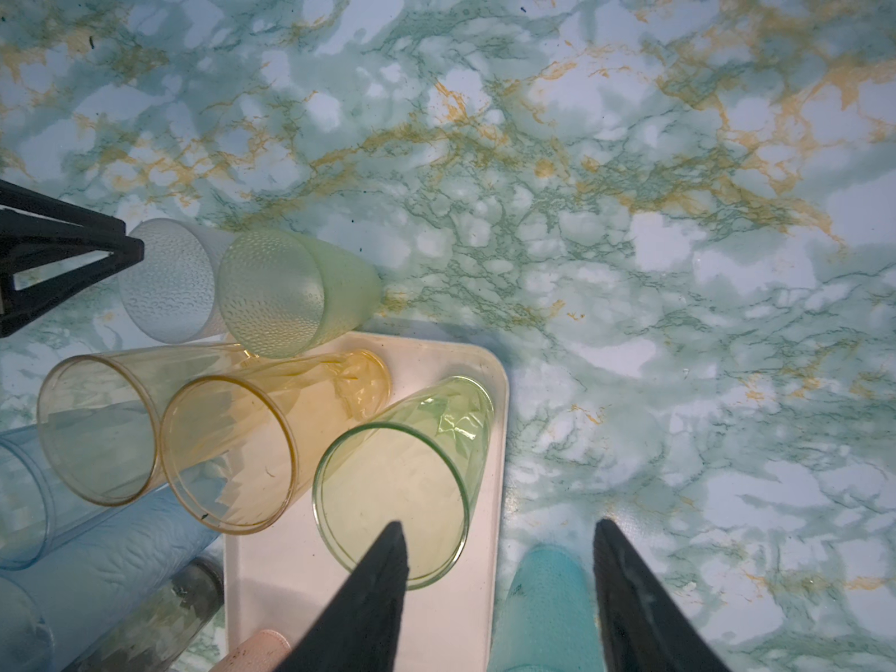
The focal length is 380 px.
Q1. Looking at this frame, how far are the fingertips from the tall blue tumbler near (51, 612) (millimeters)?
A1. 350 mm away.

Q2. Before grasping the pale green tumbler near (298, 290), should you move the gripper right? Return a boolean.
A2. false

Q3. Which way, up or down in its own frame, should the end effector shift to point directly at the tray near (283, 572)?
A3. The gripper should go down.

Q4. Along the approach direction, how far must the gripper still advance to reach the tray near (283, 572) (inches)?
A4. 6.6 in or so.

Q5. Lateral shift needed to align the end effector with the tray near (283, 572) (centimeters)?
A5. Maybe 20.5 cm to the left.

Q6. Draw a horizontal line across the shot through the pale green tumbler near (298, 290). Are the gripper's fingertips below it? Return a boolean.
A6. True.

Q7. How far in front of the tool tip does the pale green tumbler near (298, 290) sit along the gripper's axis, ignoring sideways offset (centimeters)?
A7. It's 15.4 cm.

